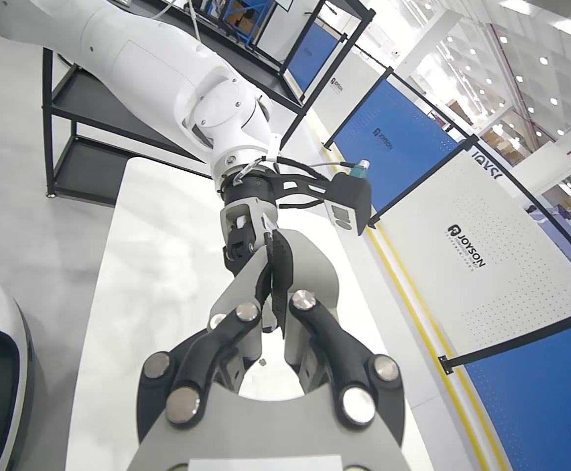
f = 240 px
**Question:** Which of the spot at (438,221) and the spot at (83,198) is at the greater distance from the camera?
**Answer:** the spot at (438,221)

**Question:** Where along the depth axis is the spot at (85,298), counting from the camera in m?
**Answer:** 0.67 metres

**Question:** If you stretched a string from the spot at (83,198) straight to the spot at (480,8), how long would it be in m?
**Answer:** 4.17 metres

